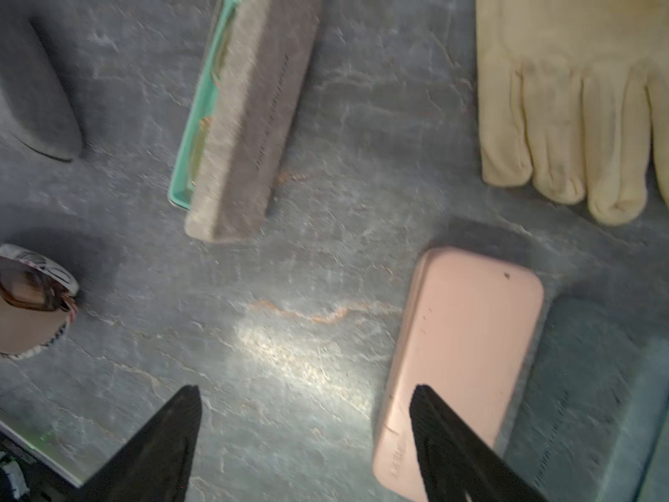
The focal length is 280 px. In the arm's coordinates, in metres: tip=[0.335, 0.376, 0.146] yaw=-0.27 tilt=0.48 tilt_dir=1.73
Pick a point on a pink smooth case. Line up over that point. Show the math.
Pink smooth case: at (474, 302)
Spot straight below the gripper: (337, 307)
Offset right in the image ~ 0.087 m
Offset up in the image ~ 0.016 m
Image right, in the arm's axes = (cos(yaw), sin(yaw)) = (cos(-0.27), sin(-0.27)) = (0.964, -0.267)
Image up, in the arm's axes = (-sin(yaw), cos(yaw)) = (0.267, 0.964)
Move = offset right * image right + offset up * image up = 0.087 * (0.964, -0.267) + 0.016 * (0.267, 0.964) = (0.088, -0.008) m
Target = tip + move = (0.335, 0.376) + (0.088, -0.008) = (0.423, 0.368) m
Length of the move = sqrt(0.088**2 + (-0.008)**2) = 0.088 m
Lined up already (within 0.02 m)? 0.088 >= 0.02, so no
